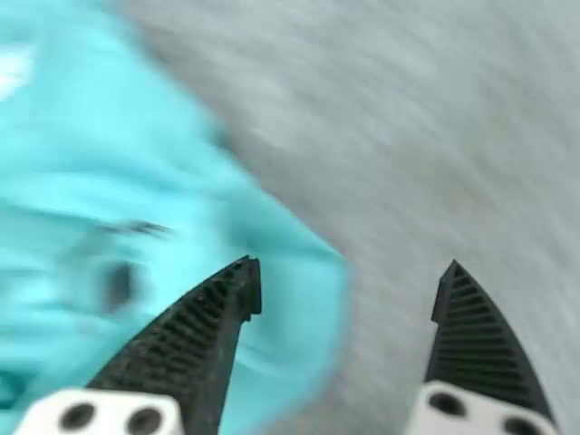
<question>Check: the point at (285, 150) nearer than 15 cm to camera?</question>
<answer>No</answer>
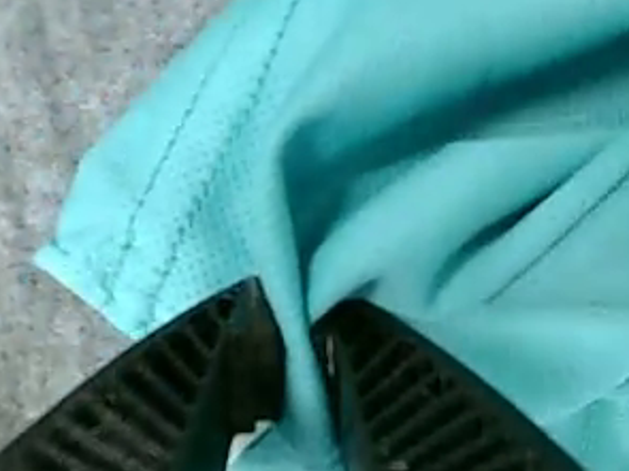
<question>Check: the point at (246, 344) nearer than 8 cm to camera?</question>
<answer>No</answer>
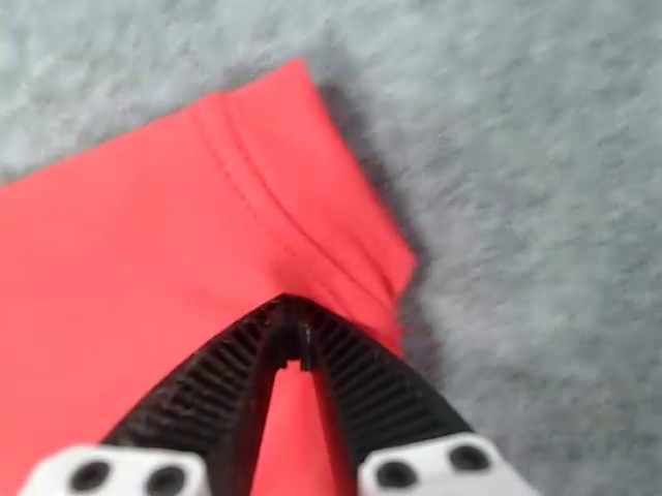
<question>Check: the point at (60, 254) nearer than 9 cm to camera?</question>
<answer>No</answer>
